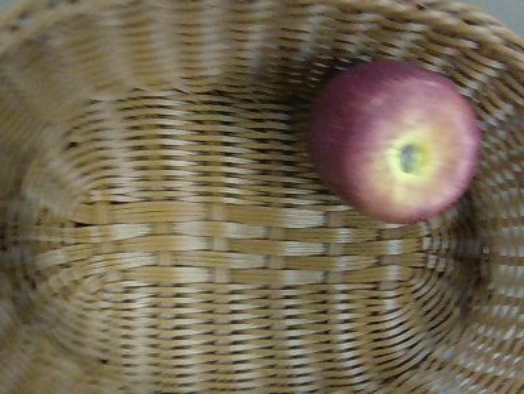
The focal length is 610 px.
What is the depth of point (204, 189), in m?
0.336
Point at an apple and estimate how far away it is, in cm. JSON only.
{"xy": [395, 132], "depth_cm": 27.4}
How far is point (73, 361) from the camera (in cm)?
33.4
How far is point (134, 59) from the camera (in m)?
0.310
